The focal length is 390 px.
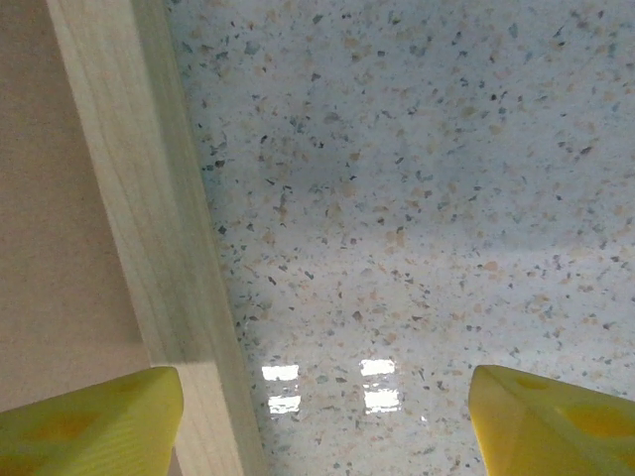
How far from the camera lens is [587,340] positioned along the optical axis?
0.436 ft

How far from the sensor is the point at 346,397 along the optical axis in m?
0.135

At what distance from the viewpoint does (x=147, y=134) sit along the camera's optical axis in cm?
8.2

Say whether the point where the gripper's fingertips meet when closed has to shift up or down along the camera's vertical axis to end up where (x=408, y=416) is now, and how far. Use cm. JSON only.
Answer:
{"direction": "down", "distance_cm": 2.8}

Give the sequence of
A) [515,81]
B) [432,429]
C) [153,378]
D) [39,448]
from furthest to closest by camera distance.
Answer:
[432,429]
[515,81]
[153,378]
[39,448]

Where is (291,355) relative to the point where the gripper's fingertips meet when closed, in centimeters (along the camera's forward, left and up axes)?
(3.8, 1.1, -0.4)

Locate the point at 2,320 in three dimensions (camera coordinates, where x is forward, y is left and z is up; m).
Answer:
(0.111, 0.091, -0.023)

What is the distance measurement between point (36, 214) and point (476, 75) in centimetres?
12.9

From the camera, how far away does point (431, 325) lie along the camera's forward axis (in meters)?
0.130

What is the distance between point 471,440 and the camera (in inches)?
5.55

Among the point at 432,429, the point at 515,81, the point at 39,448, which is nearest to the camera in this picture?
the point at 39,448

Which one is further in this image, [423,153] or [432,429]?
[432,429]

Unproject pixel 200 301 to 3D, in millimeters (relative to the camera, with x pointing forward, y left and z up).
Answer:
(92, 28, -14)

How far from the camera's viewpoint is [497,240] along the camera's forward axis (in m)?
0.124

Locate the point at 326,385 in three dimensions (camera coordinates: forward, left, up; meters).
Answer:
(0.134, -0.003, -0.049)

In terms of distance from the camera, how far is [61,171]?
0.329 feet

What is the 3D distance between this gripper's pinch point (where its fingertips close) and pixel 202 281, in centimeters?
3.9

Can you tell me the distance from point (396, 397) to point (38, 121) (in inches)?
5.34

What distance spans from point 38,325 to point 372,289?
0.328 ft

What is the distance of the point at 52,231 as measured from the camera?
0.341 feet

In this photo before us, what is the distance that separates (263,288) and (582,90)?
4.48 inches

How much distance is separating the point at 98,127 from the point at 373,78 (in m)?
0.073

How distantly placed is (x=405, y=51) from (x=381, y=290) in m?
0.072

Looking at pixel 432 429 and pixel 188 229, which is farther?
pixel 432 429

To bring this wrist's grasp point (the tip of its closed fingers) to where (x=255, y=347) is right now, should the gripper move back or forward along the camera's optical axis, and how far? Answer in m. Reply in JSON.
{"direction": "forward", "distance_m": 0.037}

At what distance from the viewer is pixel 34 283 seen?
10.8cm

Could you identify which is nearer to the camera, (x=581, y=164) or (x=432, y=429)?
(x=581, y=164)
